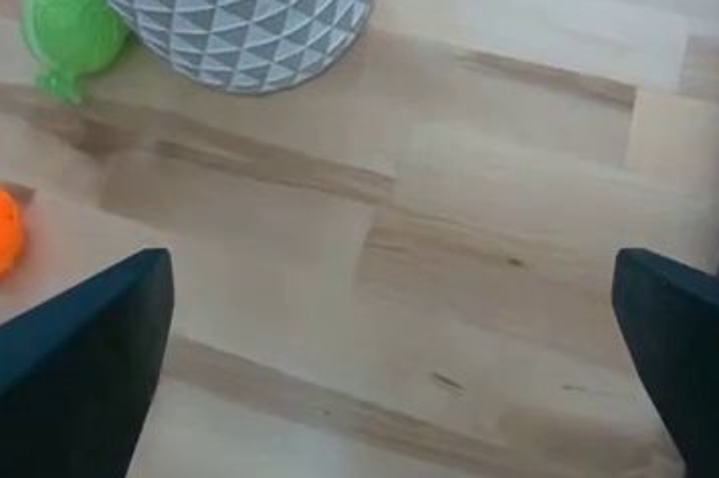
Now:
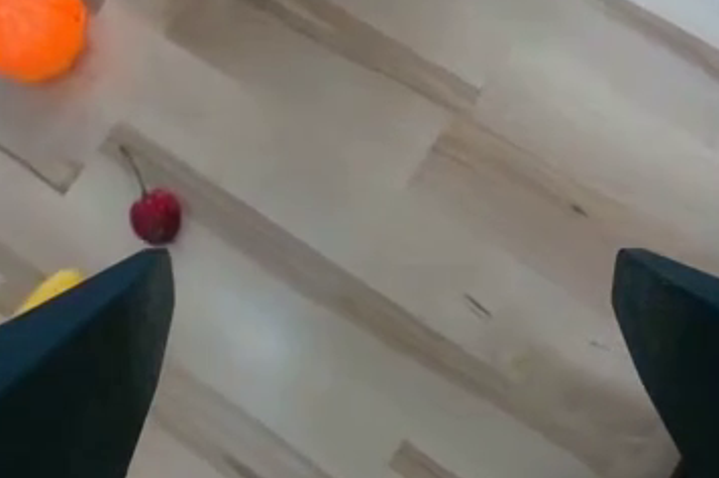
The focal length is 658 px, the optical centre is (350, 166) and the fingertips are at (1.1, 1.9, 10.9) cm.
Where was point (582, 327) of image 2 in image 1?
[553, 374]
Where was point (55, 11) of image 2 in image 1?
out of view
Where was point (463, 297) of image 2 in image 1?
[431, 377]
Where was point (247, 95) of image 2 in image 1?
[183, 241]
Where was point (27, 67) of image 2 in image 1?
out of view
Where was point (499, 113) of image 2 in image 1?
[416, 193]
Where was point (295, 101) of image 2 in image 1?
[228, 235]
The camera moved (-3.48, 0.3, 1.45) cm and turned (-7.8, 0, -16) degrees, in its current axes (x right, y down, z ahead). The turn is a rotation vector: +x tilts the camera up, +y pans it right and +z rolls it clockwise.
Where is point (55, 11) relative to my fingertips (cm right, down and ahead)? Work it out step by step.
In image 1: out of view, so can't triangulate
Depth by eye ≈ 28.8 cm
Right of the camera = (x - centre x) × depth / focal length = (55 - 350) × 28.8 / 658 = -12.9 cm
Down from the camera = (y - centre y) × depth / focal length = (11 - 166) × 28.8 / 658 = -6.8 cm
Offset = (right, down, depth) - fingertips = (-12.9, -6.8, 28.8) - (1.1, 1.9, 10.9) = (-14.0, -8.7, 17.9) cm
Would the fingertips close on that exact spot? no
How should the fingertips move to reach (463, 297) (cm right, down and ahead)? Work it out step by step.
In image 1: (431, 377)
Lens distortion: small
Corrected for the turn = (431, 377) rotated by (7.8, 0, 16) degrees = (381, 296)
Parallax in x = 381 - 463 = -82 px
Pixels from centre = 381 - 350 = 31 px
Depth = (focal length × move right - pixels from centre × move ahead) / parallax = (658 × (-3.48) - 31 × 1.45) / (-82) = (-2289.84 - 44.95) / (-82) = -2334.79 / (-82) = 28.5 cm
Right of the camera = (x - centre x) × depth / focal length = (463 - 350) × 28.5 / 658 = 4.9 cm
Down from the camera = (y - centre y) × depth / focal length = (297 - 166) × 28.5 / 658 = 5.7 cm
Offset = (right, down, depth) - fingertips = (4.9, 5.7, 28.5) - (1.1, 1.9, 10.9) = (3.8, 3.8, 17.6) cm
Would the fingertips close on that exact spot? no
